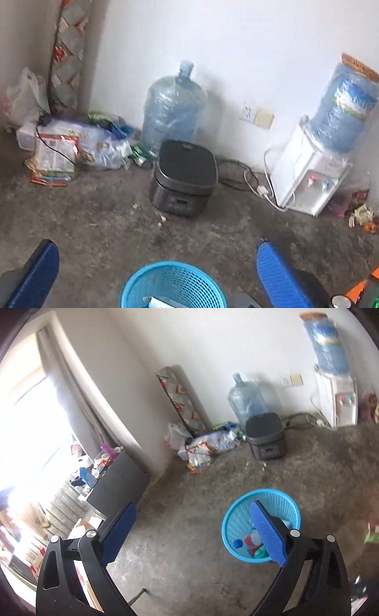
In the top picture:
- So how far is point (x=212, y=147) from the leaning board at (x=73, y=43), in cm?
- 89.2 cm
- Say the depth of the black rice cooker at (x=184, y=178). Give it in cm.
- 98.3 cm
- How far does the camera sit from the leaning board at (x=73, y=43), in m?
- 1.148 m
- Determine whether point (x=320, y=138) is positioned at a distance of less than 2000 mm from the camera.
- Yes
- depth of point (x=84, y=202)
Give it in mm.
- 996 mm
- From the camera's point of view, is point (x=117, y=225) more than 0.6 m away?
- Yes
